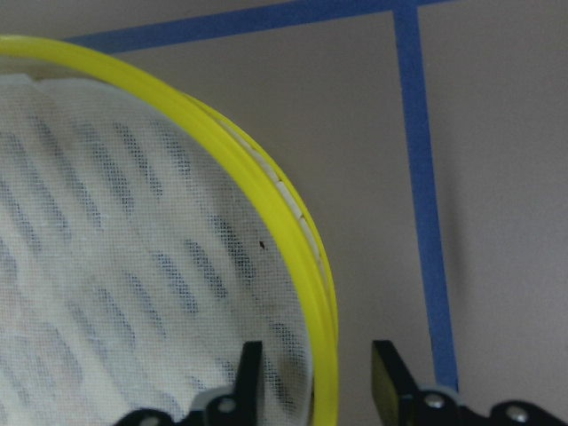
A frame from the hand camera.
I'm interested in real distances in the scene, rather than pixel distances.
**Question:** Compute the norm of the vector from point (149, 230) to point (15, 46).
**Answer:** about 7.9 centimeters

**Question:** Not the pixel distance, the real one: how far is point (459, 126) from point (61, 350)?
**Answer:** about 19.3 centimeters

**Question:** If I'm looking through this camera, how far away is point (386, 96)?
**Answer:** about 17.3 centimeters

